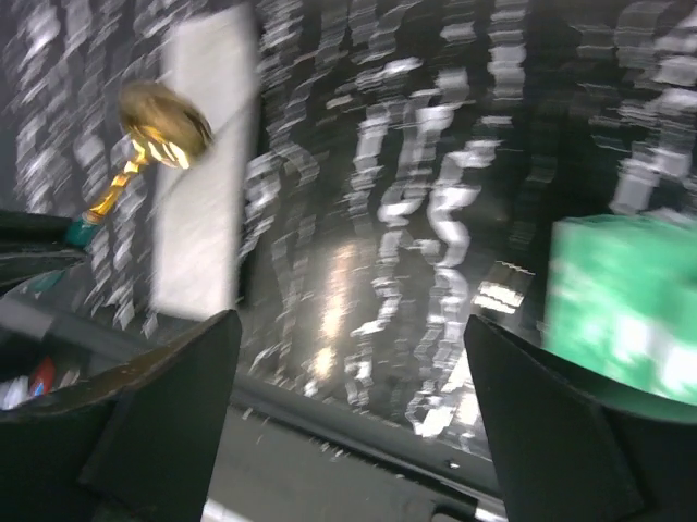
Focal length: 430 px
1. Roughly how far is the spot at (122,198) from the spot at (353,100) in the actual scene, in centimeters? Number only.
27.0
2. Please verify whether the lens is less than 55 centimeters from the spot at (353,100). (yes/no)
Yes.
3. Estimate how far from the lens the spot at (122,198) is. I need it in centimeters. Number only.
44.3
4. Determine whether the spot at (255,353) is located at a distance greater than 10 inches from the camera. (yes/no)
Yes.
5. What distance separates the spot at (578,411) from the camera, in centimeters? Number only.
7.2
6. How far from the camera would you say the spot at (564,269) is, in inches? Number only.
10.8
